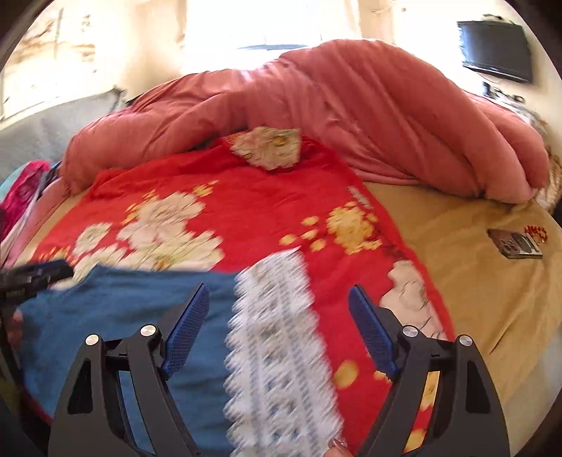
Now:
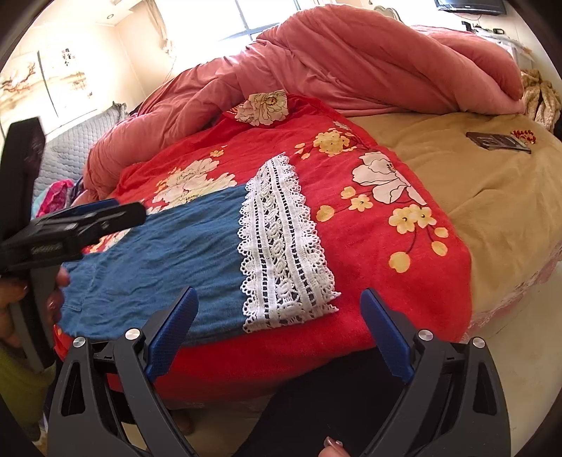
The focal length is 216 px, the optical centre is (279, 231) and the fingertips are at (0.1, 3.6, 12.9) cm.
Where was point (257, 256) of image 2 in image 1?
[250, 423]
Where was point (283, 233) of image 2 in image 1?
[292, 412]
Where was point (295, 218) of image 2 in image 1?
[311, 387]
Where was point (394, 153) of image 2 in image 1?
[424, 267]
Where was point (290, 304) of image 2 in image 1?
out of view
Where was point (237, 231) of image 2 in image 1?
[224, 381]
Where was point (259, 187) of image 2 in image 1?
[256, 301]
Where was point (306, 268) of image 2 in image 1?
out of view
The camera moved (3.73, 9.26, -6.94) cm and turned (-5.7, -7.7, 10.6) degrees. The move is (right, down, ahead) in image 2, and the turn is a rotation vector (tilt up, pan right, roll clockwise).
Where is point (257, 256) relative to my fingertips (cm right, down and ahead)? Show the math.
Match in image 1: (250, 423)
Lens distortion: too large to triangulate
Depth ≈ 17.4 cm
Right of the camera = (x − centre x) × depth / focal length = (257 − 279) × 17.4 / 216 = -1.8 cm
Down from the camera = (y − centre y) × depth / focal length = (256 − 231) × 17.4 / 216 = 2.0 cm
From the fingertips = (right, down, depth) − fingertips = (-1.8, 2.0, 17.4) − (0.1, 3.6, 12.9) = (-1.9, -1.6, 4.5) cm
Between the fingers? no
